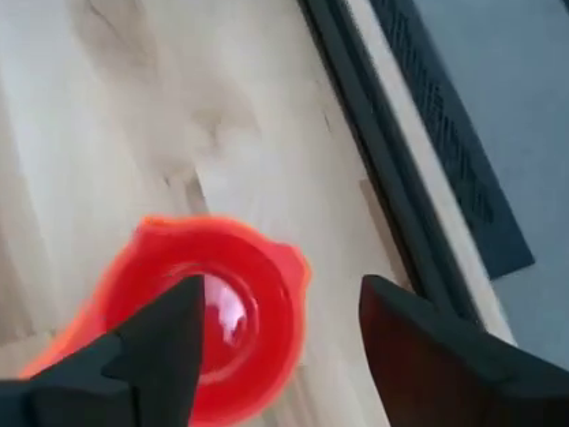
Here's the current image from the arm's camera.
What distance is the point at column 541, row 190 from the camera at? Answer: roughly 119.1 cm
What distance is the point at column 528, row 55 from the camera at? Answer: roughly 130.0 cm
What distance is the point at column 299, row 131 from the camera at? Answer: roughly 25.9 cm
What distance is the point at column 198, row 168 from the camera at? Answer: roughly 24.1 cm
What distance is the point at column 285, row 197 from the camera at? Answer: roughly 24.8 cm
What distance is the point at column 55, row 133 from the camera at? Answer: roughly 22.9 cm
